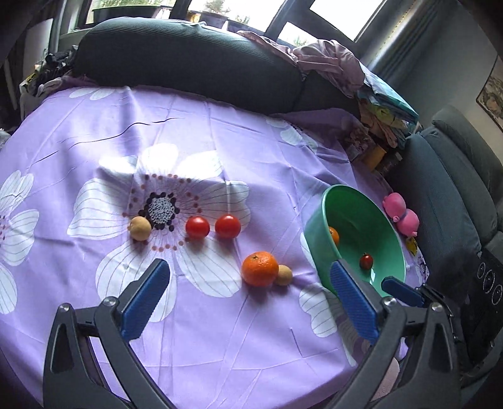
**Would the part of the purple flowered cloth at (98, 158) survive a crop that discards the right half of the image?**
Yes

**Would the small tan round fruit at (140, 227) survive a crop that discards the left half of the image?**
No

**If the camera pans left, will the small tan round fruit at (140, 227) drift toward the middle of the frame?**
Yes

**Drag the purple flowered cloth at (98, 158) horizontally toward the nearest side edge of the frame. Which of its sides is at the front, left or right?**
Left

